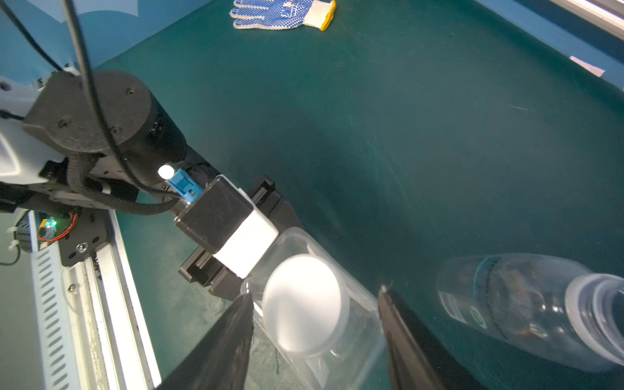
Tell me the distance between the camera and the round bottle. [millimeters]
around 143 mm
Before approaching the round bottle, how far must I move horizontally and vertically to be lined up (millimeters)?
right 140 mm and down 46 mm
Find the left/right offset of the white cap relative to the tips of the gripper. [millimeters]
left 4 mm
